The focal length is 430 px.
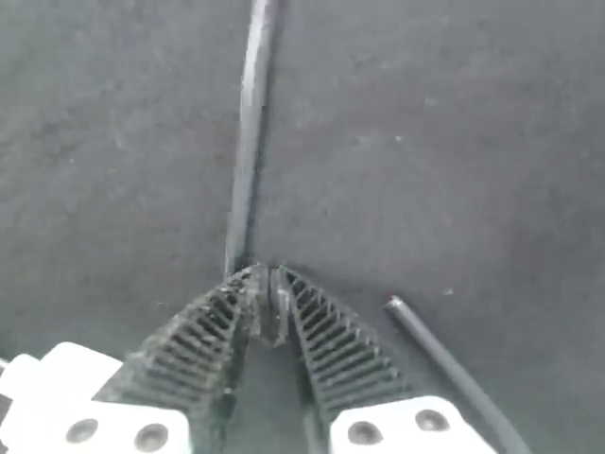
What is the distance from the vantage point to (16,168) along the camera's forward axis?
4.45 inches

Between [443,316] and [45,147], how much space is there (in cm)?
11.8

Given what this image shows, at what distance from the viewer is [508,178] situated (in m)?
0.115

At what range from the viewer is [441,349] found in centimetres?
12.8

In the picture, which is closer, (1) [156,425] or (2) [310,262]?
(1) [156,425]

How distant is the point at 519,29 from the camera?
0.344 ft

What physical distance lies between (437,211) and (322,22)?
0.186 ft

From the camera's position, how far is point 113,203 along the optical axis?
0.381 ft

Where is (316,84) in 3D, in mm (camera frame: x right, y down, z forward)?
(5, -34, 106)

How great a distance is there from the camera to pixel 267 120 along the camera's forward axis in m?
0.109

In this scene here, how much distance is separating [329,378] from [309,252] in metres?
0.039

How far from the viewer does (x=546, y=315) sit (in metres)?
0.125

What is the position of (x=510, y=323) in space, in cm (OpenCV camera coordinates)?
(6.2, 3.0, 12.6)

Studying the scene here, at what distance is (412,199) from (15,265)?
0.367 feet

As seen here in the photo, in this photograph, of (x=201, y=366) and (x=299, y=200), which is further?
(x=299, y=200)

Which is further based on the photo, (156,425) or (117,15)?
(117,15)

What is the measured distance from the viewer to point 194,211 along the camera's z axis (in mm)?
115

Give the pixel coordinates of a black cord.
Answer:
[248,124]
